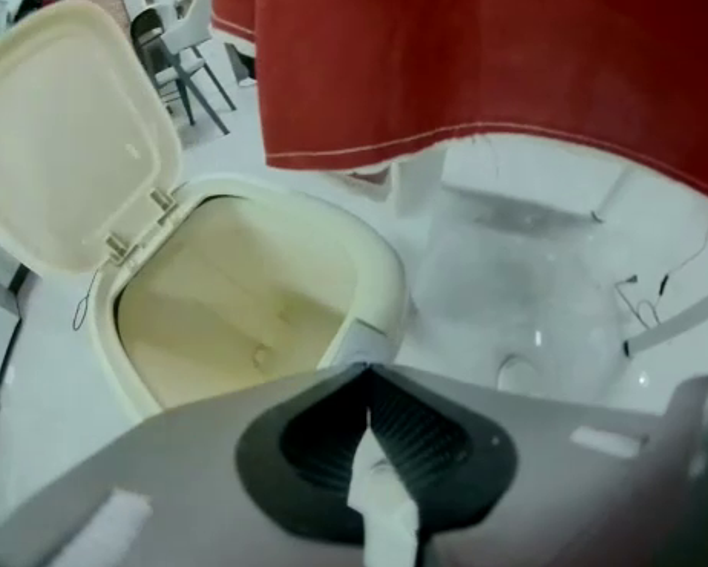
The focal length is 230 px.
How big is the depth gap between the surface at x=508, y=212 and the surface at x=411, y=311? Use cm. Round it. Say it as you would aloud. nine centimetres
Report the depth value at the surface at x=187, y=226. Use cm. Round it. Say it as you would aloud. twenty-three centimetres
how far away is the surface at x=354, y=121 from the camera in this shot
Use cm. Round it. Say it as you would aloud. fourteen centimetres
